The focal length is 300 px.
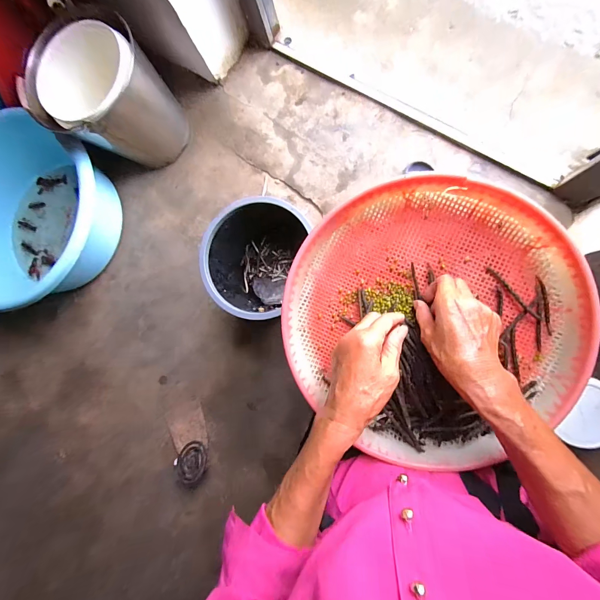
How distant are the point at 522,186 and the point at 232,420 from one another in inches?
40.72

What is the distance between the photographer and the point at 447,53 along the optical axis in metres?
0.80

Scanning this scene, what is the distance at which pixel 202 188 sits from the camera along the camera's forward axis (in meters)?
0.96

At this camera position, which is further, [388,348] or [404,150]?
[404,150]

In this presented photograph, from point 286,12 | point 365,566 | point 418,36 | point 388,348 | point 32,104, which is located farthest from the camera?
point 286,12

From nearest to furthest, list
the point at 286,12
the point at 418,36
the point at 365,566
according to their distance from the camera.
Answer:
the point at 365,566 → the point at 418,36 → the point at 286,12

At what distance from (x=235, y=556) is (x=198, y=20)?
107.7 cm

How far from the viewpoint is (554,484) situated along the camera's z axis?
257mm

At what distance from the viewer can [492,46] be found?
2.584 feet

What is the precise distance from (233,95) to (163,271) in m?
0.60

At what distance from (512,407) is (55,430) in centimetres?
128.8

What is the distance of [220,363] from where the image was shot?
0.95 metres

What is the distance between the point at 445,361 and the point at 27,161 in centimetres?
143.9

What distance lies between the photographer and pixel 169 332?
3.197ft

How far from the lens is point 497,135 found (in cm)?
75.8

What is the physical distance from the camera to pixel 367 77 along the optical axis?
0.81 m

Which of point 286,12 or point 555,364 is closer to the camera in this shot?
point 555,364

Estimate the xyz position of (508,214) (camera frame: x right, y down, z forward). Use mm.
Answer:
(249, -102, 340)

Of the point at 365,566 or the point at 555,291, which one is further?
the point at 555,291

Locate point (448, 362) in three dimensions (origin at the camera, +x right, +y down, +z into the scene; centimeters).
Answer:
(15.3, 6.4, 30.1)

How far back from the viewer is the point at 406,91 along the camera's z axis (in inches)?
31.27

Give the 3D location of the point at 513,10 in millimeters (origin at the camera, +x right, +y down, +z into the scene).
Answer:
(665, -903, 864)

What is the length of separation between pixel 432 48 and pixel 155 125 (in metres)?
0.82
